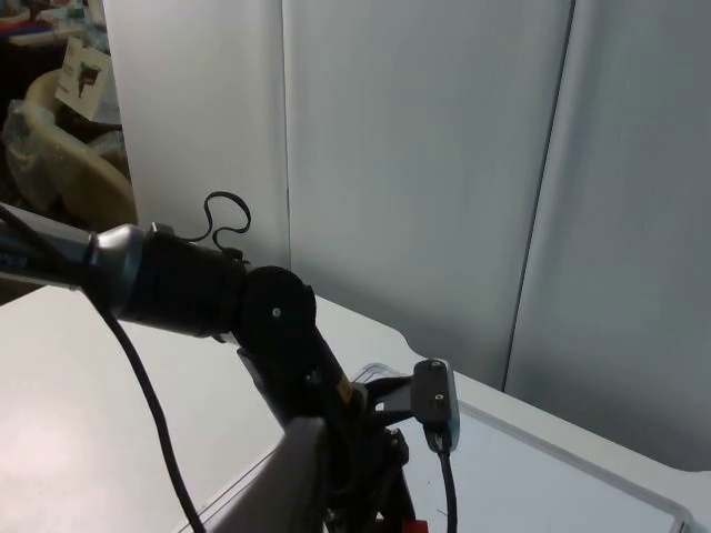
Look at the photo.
Find the distance between the spot at pixel (x=613, y=370) and the camera. (in centimetres) Number only. 80.4
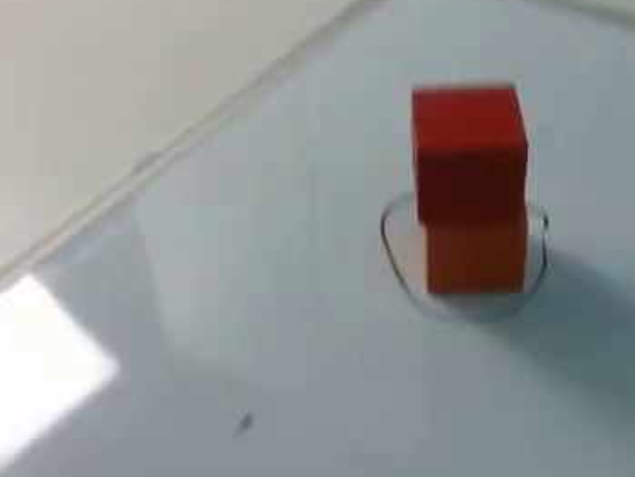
Find the distance between the spot at pixel (x=528, y=436) and the camera. (in centimetres) Number only. 49.2
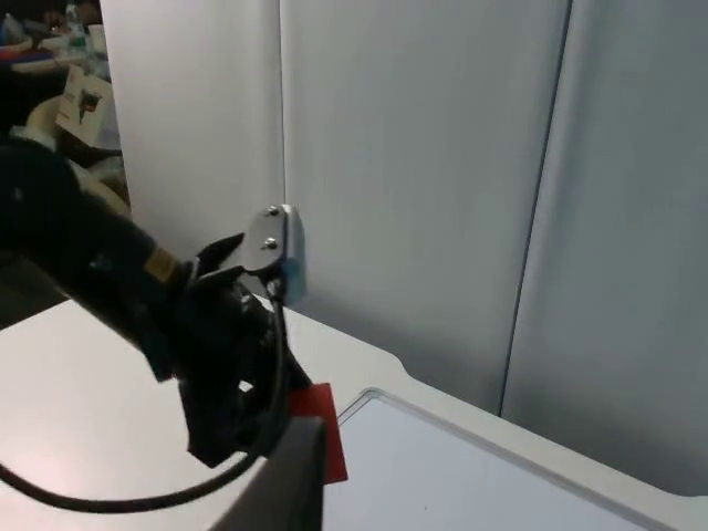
Find the distance between the spot at pixel (x=594, y=16) and the camera. (in centimetres) Number only. 65.0
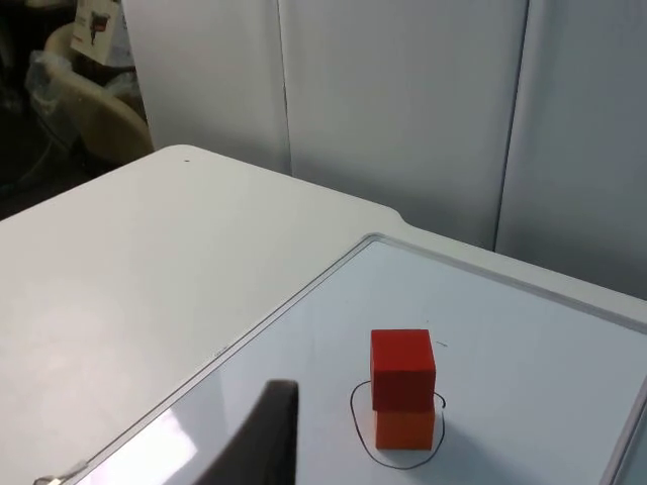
Find the distance between the spot at pixel (x=518, y=300) and the camera. (in centimetres) Number only. 72.7
